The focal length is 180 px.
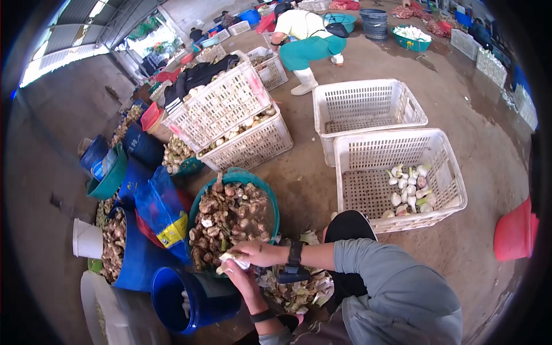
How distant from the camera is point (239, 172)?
2.961 ft

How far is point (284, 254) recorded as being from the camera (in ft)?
1.19

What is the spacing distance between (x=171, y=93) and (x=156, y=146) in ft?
4.53

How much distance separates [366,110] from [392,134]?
0.47 m

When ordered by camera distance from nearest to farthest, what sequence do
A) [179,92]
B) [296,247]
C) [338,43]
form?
[296,247]
[179,92]
[338,43]

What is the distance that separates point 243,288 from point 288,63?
135.9 centimetres

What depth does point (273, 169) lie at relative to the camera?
3.526ft

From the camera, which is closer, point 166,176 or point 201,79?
point 201,79

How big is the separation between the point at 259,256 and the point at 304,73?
129.3cm

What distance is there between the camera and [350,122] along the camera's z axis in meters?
1.04

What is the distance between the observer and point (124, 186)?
3.032 ft

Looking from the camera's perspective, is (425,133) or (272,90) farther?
(272,90)

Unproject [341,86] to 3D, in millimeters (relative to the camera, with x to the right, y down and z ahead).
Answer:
(382, -491, 848)

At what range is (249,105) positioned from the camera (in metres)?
0.84

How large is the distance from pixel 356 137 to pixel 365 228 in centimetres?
40.5

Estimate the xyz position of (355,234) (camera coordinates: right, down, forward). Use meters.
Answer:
(0.200, 0.146, 0.380)

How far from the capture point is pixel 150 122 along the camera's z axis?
143.9 centimetres

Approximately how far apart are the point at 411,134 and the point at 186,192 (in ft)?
4.96

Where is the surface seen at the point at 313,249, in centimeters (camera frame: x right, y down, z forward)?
(9.1, 16.8, 36.3)

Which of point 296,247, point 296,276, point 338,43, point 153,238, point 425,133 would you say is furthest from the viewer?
point 338,43

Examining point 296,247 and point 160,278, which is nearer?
point 296,247

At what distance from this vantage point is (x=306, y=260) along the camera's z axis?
34.6 cm

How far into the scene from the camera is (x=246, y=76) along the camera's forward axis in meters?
0.71
